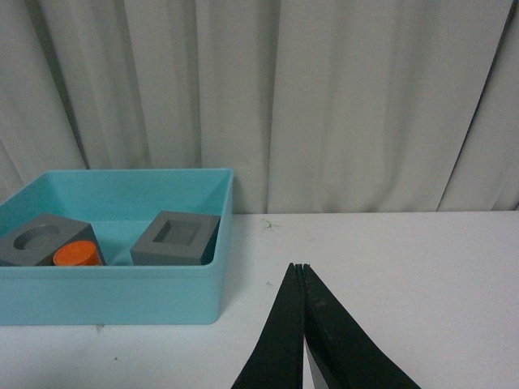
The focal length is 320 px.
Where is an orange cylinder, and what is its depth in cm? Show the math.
Position in the image: (77, 254)
Edges: (55, 252), (97, 252)
Size in the image = 97 - 55 = 42 px
Real size ≈ 4.9 cm
Distance = focal length × real size / size in the image = 320 × 4.9 / 42 = 37.3 cm
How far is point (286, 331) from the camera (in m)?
0.071
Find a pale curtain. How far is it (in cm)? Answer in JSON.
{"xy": [324, 97], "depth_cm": 47.1}
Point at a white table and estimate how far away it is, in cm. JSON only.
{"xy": [405, 276], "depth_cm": 46.5}
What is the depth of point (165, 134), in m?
0.508
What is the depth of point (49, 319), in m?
0.386
